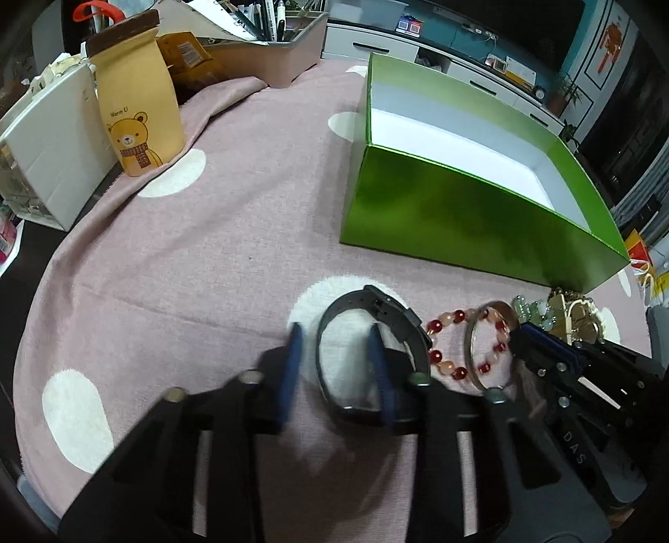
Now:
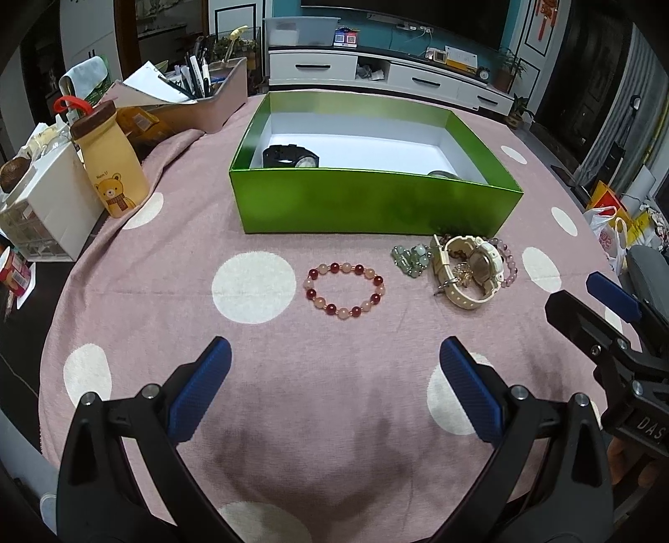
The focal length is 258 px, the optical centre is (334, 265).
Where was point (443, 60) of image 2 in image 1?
[502, 70]
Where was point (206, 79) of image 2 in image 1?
[281, 22]
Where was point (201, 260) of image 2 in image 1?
[266, 276]
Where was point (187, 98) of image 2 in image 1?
[255, 39]
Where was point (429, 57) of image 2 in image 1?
[489, 63]
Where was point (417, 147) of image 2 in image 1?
[516, 166]
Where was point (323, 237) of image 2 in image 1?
[446, 270]
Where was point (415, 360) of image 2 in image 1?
hidden
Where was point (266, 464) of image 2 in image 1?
out of view
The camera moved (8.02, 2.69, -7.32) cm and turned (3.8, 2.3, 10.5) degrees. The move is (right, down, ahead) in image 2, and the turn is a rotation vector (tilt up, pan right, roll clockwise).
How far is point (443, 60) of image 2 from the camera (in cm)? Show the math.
Match in image 1: (502, 70)
Lens distortion: too large to triangulate
Depth by eye ≈ 145.3 cm
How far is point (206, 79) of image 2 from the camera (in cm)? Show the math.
Match in image 1: (281, 22)
Lens distortion: too large to triangulate
Depth by eye ≈ 30.0 cm
